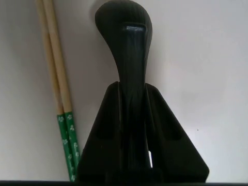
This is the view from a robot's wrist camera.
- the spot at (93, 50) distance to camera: 16 cm
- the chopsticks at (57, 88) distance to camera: 17 cm
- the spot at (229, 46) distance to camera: 17 cm
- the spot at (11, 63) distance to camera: 16 cm
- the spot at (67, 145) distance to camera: 17 cm
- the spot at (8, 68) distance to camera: 16 cm
